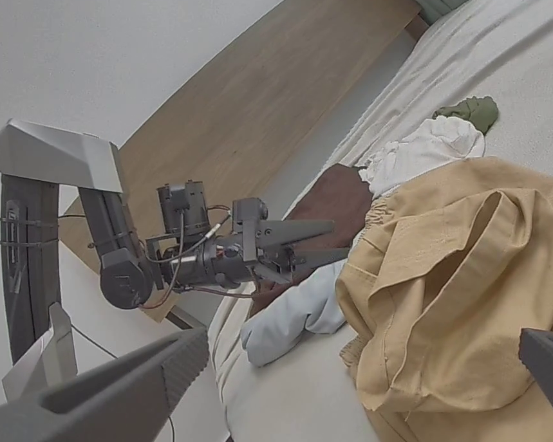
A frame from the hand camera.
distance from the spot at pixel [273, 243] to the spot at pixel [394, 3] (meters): 1.261
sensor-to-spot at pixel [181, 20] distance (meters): 0.995
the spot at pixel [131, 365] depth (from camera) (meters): 0.078
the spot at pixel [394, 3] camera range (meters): 1.096
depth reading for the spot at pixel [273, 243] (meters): 0.318
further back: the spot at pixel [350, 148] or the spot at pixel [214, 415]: spot at pixel [214, 415]
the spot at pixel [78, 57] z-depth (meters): 0.916
